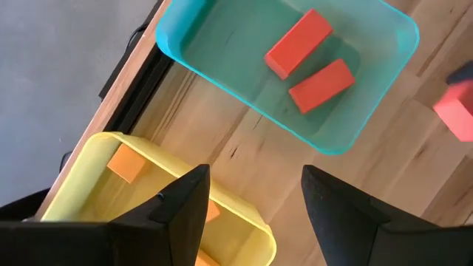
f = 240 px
### Pulling the yellow bin at column 96, row 196 to centre it in the picture: is the leading edge its left or right side?
right

### Which border of the frame, left or right, lies furthest from the yellow bin at column 96, row 196?
right

### Relative to the gripper in the camera image, which side does the orange rectangular block at column 127, row 163 leave unoccupied, left or right?
right

